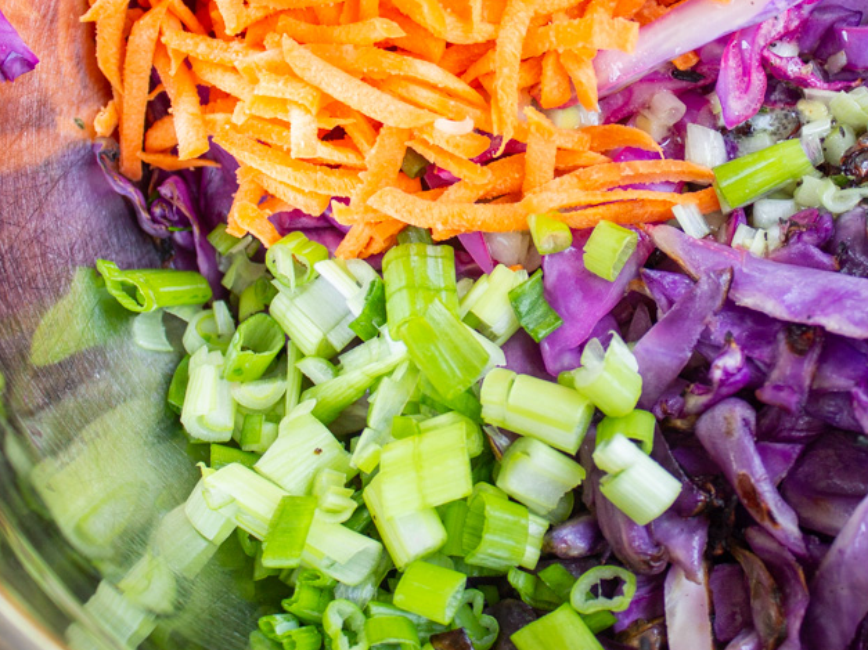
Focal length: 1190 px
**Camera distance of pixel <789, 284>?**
Roughly 0.205 m.

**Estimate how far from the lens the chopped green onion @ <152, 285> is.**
Roughly 0.225 m.

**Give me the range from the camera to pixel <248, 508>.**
Roughly 0.209 m.

